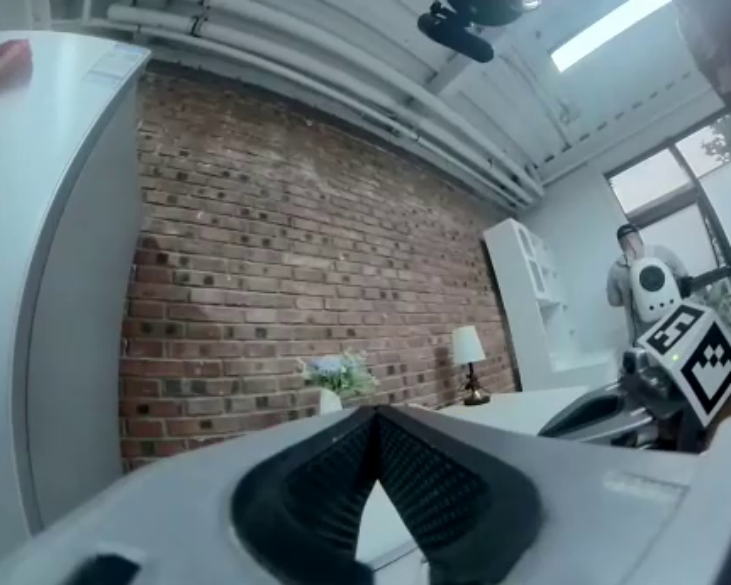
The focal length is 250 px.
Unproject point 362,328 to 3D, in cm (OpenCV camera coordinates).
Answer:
(-1.4, 15.3, 108.5)

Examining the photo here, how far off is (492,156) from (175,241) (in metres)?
2.446

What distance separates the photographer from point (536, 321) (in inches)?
61.63

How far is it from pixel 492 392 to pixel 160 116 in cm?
233.7

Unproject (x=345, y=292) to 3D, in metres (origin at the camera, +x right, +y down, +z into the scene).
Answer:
(-0.087, 0.000, 1.093)

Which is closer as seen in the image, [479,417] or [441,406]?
[479,417]

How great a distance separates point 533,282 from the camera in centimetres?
163.1

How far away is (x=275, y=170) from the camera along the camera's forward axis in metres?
1.067

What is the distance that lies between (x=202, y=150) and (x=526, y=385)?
2.320 m

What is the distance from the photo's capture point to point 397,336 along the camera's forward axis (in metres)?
1.187

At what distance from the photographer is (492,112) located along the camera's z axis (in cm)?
185.0

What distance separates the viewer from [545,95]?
1636mm

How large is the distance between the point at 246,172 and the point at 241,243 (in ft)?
1.154

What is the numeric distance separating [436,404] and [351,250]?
2.836 ft

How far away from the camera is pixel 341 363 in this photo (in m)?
0.738

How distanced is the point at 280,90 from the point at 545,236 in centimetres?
292.5

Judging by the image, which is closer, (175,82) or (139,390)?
(139,390)

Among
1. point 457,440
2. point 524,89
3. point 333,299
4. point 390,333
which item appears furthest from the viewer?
point 524,89

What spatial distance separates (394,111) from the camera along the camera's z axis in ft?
4.667

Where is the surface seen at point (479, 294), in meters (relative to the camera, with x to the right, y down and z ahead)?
(0.809, 0.015, 1.737)

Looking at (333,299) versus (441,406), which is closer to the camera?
(333,299)

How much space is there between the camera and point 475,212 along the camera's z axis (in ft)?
7.061

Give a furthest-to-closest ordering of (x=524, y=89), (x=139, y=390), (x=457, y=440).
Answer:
(x=524, y=89)
(x=139, y=390)
(x=457, y=440)
